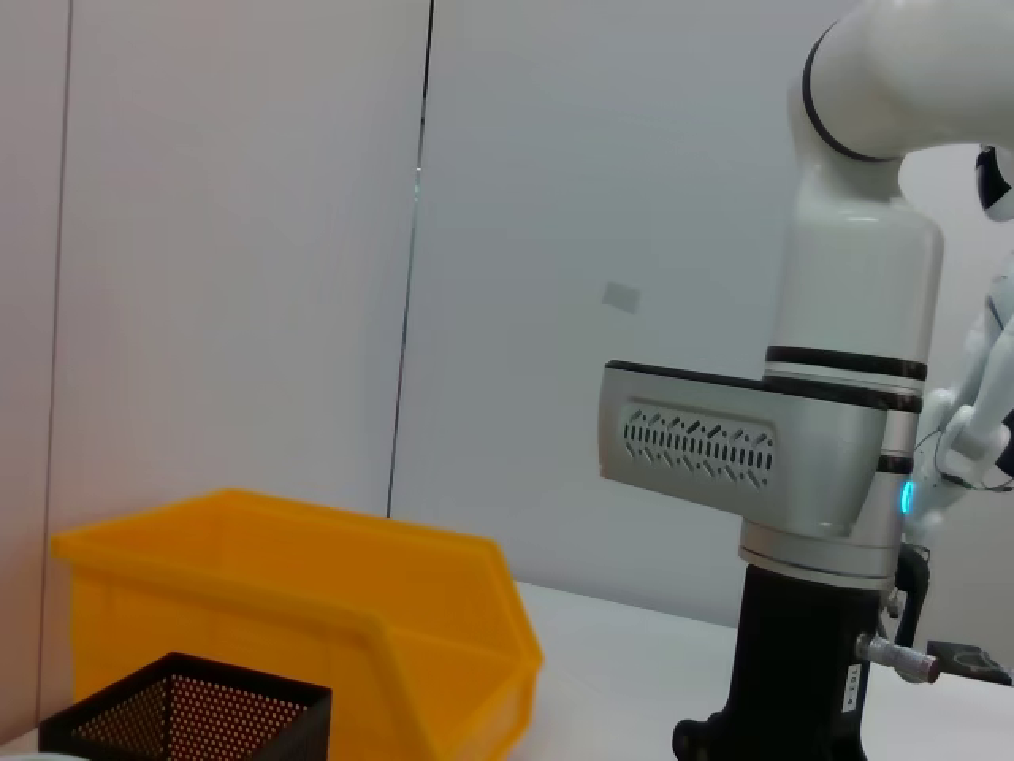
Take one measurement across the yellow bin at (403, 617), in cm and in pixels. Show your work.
Actual size ≈ 23.8 cm
Opposite edges: (73, 583), (537, 675)
Size in pixels = √((537 − 73)² + (675 − 583)²) = 473 px
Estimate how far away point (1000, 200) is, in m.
1.85
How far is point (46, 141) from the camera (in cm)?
49.4
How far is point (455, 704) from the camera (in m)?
0.53
